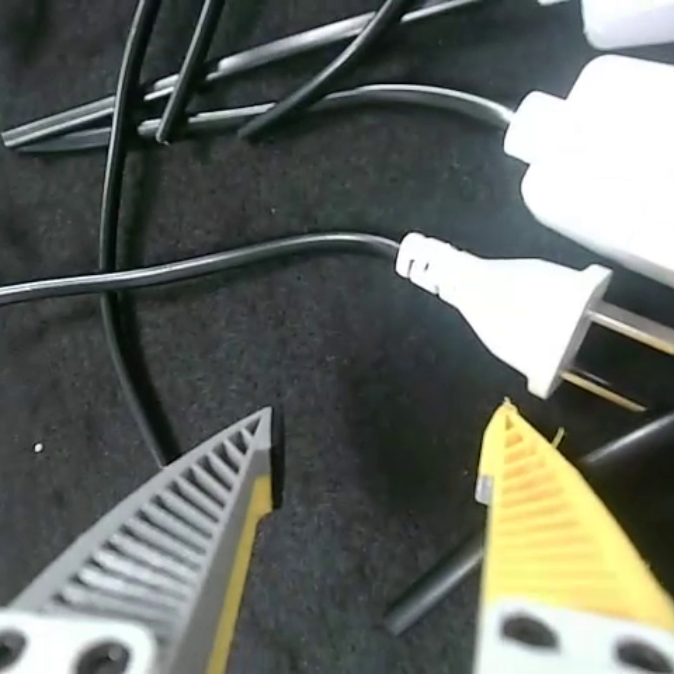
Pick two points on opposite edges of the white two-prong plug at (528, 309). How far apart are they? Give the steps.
Physical size ≈ 2.0 cm
Opposite edges: (491, 353), (567, 266)
Size in pixels = √((567 − 491)² + (353 − 266)²) = 116 px
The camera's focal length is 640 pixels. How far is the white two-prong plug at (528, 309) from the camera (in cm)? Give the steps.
Depth = focal length × physical size ÷ size in pixels = 640 × 2.0 ÷ 116 = 11.0 cm
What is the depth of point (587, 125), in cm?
10.7
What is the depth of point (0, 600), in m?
0.17
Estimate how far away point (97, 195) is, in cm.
16.4
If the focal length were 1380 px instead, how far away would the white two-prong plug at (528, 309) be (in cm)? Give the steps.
Depth = focal length × physical size ÷ size in pixels = 1380 × 2.0 ÷ 116 = 23.8 cm
